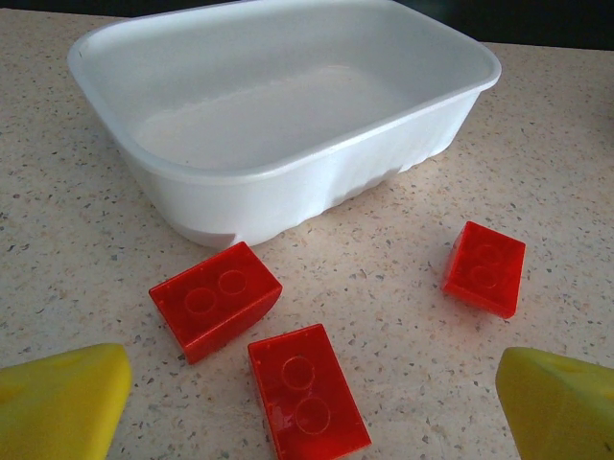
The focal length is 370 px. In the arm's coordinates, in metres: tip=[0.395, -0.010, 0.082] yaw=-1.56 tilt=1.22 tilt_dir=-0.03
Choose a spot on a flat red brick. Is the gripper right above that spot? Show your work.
Flat red brick: at (307, 393)
Going straight down, the gripper lands at: (296, 423)
Offset right in the picture ≈ 0.003 m
Offset up in the picture ≈ 0.011 m
Picture right, in the arm's axes = (cos(yaw), sin(yaw)) = (cos(-1.56), sin(-1.56)) = (0.011, -1.000)
Picture up, in the arm's axes = (-sin(yaw), cos(yaw)) = (1.000, 0.011)
Move = offset right * picture right + offset up * picture up = 0.003 * (0.011, -1.000) + 0.011 * (1.000, 0.011) = (0.011, -0.003) m
Goal = tip + move = (0.395, -0.010) + (0.011, -0.003) = (0.406, -0.013) m
Distance to move = sqrt(0.011^2 + (-0.003)^2) = 0.011 m
Lined up (within 0.02 m)? 0.011 < 0.02, so yes
